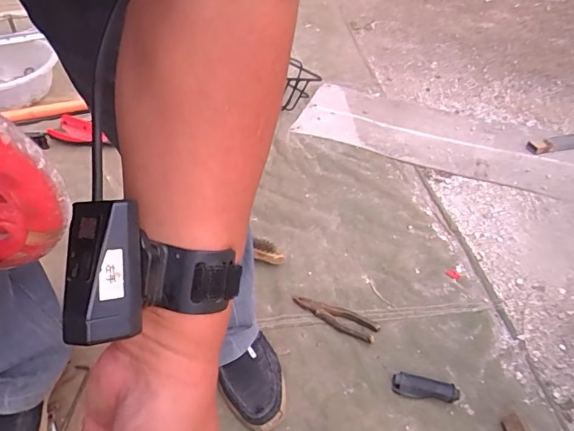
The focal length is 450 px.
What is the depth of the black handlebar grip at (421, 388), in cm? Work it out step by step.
Edges: (391, 381), (459, 398)
Real span across the view ≈ 11.2 cm
Span in pixels = √((459 - 391)² + (398 - 381)²) = 70 px
Depth = focal length · real span / span in pixels = 450 · 11.2 / 70 = 72.0 cm
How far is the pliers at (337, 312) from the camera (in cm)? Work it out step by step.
Edges: (292, 297), (376, 332)
Real span across the view ≈ 16.7 cm
Span in pixels = √((376 - 292)² + (332 - 297)²) = 91 px
Depth = focal length · real span / span in pixels = 450 · 16.7 / 91 = 82.6 cm
